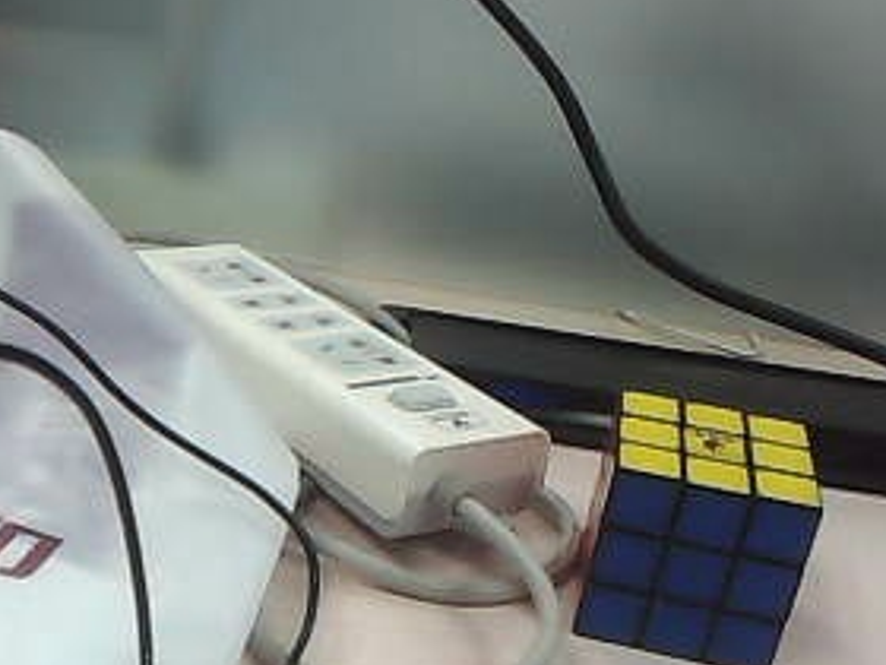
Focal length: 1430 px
[INFO] width across the colour cube: 6.0 cm
